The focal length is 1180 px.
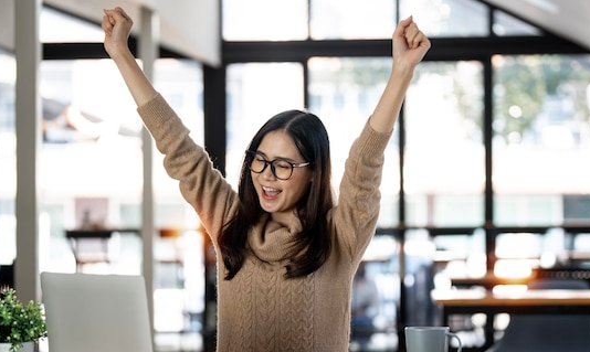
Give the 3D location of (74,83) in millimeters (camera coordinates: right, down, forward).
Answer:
(-1786, -752, 9578)

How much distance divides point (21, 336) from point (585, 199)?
7.85 m

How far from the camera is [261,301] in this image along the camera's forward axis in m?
2.60

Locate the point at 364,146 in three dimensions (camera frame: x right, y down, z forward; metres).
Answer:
(0.14, -0.06, 2.45)

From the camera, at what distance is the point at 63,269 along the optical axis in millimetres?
9353

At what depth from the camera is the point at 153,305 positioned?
7774 millimetres

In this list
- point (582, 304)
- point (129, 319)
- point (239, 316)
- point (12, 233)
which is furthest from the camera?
point (12, 233)

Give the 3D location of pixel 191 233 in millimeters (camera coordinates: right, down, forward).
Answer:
(-837, 466, 9558)

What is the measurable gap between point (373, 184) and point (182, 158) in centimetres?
45

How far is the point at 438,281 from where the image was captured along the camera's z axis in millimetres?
9553

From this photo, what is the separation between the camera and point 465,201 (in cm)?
967

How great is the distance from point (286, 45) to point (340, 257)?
7292 millimetres

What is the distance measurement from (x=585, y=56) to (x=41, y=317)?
7912 millimetres

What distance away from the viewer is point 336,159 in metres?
9.72

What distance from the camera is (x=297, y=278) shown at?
8.52 ft

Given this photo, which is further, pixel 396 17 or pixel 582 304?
pixel 396 17

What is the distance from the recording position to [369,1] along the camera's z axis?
9.84 metres

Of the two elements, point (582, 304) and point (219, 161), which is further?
point (219, 161)

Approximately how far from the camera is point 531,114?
9747 millimetres

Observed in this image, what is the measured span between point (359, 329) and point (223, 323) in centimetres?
692

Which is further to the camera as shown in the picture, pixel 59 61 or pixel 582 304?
pixel 59 61

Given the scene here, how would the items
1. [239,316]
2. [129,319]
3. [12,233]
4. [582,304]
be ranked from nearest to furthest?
[129,319] < [239,316] < [582,304] < [12,233]

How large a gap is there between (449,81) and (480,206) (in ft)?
3.50
